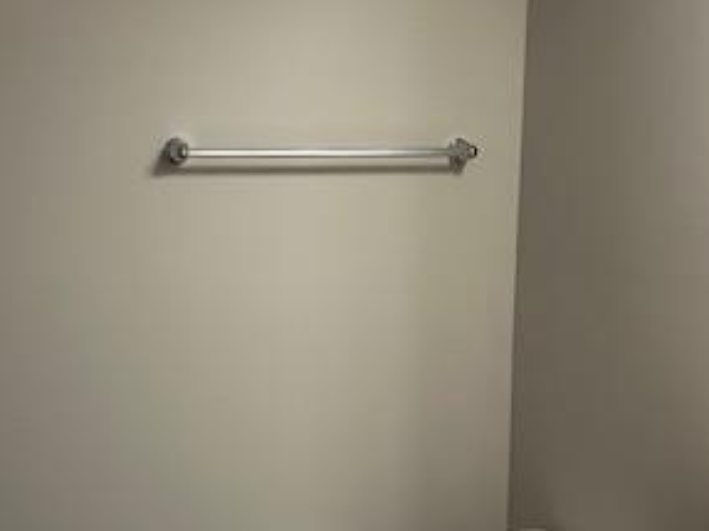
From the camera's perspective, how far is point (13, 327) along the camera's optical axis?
2043 millimetres

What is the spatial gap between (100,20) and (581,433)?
117 cm

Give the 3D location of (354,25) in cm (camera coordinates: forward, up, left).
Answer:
(217, 46, 0)

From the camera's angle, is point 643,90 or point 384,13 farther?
point 384,13

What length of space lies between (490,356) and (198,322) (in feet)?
2.05

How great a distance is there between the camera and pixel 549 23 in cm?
218

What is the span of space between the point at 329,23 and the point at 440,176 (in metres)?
0.37

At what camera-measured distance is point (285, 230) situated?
85.5 inches

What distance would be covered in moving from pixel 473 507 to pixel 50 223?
1.07 meters

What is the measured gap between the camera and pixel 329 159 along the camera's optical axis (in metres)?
2.17

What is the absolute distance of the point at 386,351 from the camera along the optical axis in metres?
2.26

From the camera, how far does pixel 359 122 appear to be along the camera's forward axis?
2192 mm

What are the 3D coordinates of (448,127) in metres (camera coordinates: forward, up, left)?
(2.25, 0.27, -0.19)

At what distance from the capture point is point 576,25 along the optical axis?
207 cm

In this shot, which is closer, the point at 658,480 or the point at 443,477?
the point at 658,480

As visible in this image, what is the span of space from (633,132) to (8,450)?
4.20 feet

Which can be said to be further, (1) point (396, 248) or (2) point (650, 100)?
(1) point (396, 248)

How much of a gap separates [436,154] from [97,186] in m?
0.66

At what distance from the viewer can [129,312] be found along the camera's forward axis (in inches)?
82.8

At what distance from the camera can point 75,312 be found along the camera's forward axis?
2.07m

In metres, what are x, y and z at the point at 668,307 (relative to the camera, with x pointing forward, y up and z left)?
(1.79, -0.07, -0.50)
